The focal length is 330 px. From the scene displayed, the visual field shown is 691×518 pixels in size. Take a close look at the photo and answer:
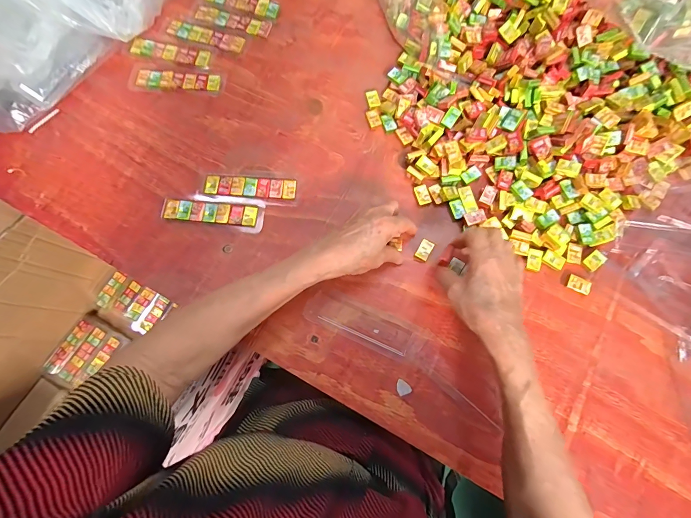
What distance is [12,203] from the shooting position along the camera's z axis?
0.433 meters

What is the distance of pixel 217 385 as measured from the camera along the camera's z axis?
24.68 inches

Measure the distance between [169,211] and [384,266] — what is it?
28.6 centimetres

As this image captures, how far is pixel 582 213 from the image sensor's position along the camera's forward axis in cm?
41.7

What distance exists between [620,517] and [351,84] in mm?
613

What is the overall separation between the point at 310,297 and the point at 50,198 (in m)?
0.376

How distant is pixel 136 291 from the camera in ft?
2.432

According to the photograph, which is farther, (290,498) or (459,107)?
(459,107)

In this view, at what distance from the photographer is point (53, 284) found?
638mm

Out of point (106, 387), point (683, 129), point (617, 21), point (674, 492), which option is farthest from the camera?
point (617, 21)

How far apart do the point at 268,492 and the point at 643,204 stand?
21.19 inches

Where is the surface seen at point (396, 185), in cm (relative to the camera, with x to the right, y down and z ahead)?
(6.7, -9.8, 44.1)

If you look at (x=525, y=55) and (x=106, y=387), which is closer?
(x=106, y=387)

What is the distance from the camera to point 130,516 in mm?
195

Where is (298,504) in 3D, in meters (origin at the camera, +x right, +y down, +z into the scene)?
(-0.037, 0.193, 0.261)

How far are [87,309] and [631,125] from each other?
1021 mm

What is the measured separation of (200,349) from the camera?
0.318m

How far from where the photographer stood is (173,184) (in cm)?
44.7

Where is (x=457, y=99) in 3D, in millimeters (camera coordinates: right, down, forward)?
(149, -213, 442)

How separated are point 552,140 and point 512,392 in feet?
1.044

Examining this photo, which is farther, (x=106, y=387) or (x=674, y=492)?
(x=674, y=492)

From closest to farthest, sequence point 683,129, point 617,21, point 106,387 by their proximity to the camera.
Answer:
point 106,387, point 683,129, point 617,21

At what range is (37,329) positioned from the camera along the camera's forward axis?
65.1 cm
